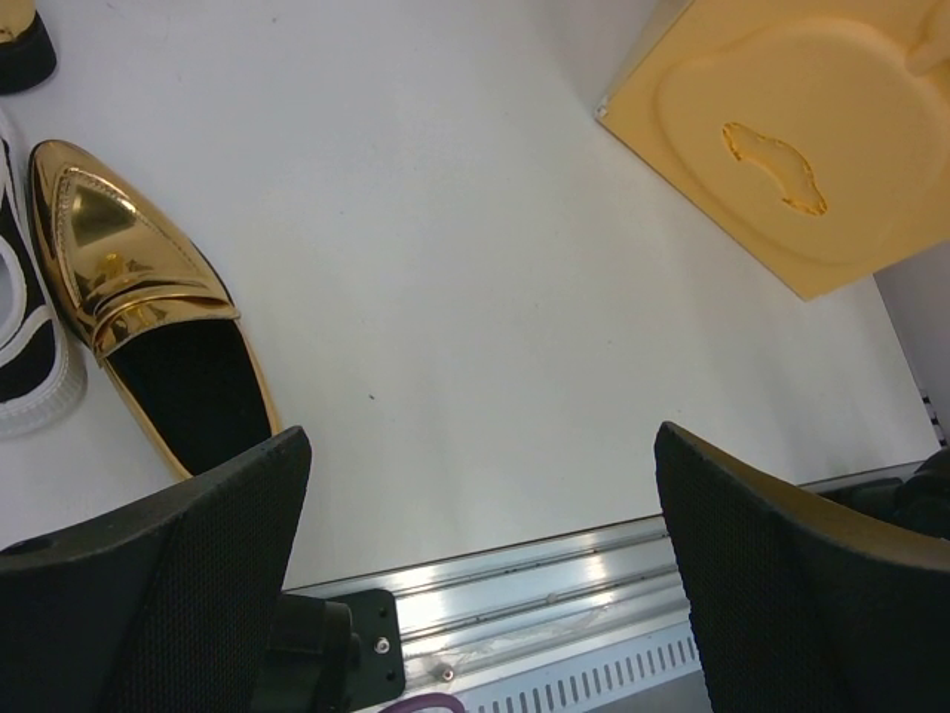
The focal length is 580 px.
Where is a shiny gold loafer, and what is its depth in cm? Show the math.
Pixel: (137, 290)
Edges: (83, 342), (202, 256)
Span in the image = sqrt((202 - 83)^2 + (342 - 256)^2) = 147 px
Physical span ≈ 9.3 cm
Depth = focal length * physical span / span in the image = 580 * 9.3 / 147 = 36.7 cm
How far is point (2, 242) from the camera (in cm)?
31.1
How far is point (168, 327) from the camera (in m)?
0.339
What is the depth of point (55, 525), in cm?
35.0
